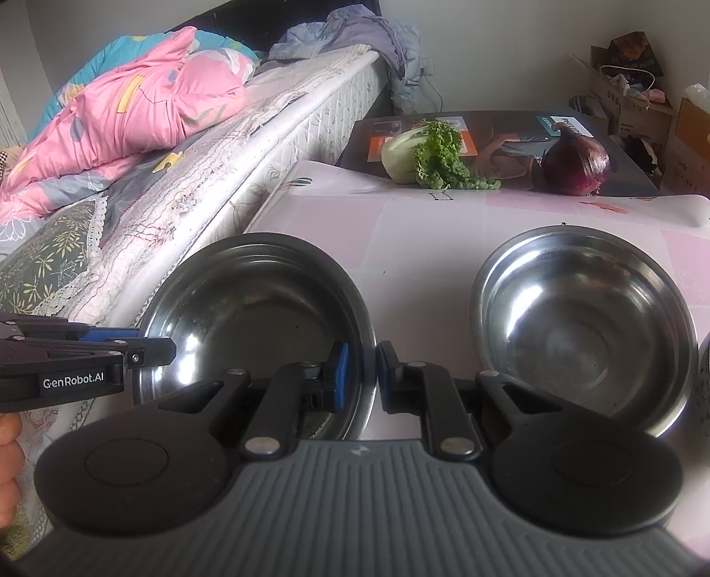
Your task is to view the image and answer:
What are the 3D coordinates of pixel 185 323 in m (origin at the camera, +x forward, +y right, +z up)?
(0.178, -0.104, -0.031)

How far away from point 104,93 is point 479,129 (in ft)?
2.506

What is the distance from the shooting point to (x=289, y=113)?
61.1 centimetres

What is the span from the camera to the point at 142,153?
57.4 centimetres

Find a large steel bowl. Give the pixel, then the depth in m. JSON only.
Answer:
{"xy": [253, 319], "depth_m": 0.182}

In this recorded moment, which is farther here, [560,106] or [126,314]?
[560,106]

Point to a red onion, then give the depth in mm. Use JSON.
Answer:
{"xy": [577, 164], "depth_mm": 335}

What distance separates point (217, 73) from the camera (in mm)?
646

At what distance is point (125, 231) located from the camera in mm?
347

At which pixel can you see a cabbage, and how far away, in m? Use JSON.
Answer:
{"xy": [421, 151], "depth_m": 0.407}

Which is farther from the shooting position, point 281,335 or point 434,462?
point 281,335

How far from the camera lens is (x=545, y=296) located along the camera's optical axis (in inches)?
8.35

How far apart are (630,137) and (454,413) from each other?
1.511m

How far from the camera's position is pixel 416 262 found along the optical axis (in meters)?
0.287

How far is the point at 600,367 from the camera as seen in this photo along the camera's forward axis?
0.178 metres

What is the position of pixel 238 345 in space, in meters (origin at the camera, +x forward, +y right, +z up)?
(0.179, -0.069, -0.042)

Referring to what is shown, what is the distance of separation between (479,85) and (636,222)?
142.5 centimetres

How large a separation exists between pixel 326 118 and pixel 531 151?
0.534m

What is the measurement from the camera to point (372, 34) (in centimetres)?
103.9
